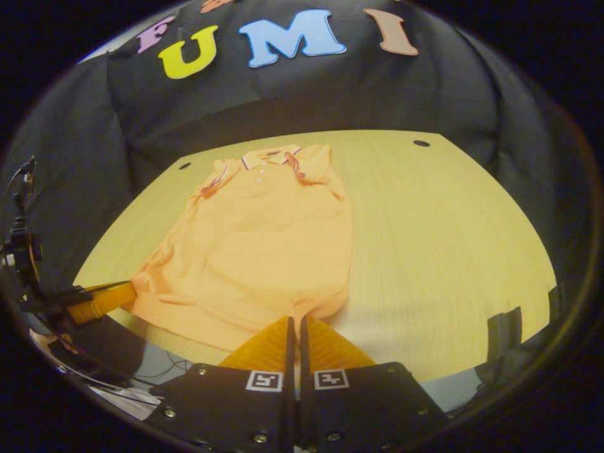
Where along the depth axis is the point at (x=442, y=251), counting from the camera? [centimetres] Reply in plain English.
The camera sees the point at (x=442, y=251) at a depth of 22.2 centimetres.

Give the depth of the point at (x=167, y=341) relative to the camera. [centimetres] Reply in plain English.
The camera sees the point at (x=167, y=341) at a depth of 16.7 centimetres.

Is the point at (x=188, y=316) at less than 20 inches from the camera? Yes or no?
yes

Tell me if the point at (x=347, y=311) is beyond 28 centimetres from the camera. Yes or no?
no

